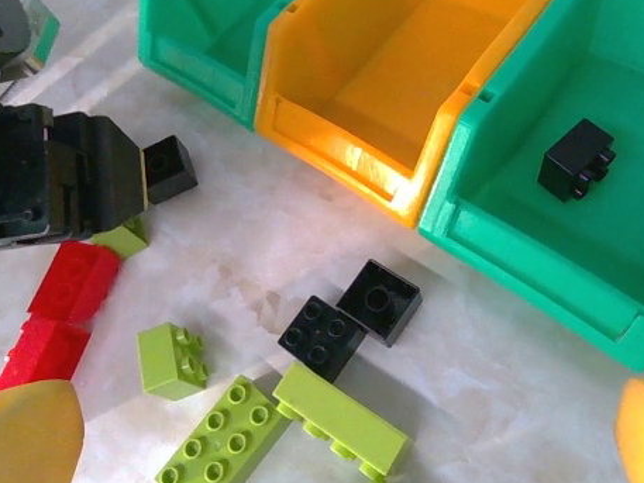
With respect to the fingers, the red lego at pixel <82, 273> is located on the left.
The gripper-frame move from the fingertips to the green brick at pixel <207, 471> is 66 millimetres left, 156 millimetres down and 109 millimetres forward.
The separation between the fingertips and the lime green lego at pixel <333, 417> measures 170 millimetres.
For the fingertips to be even with the red lego at pixel <82, 273>, the arm must advance 207 millimetres.
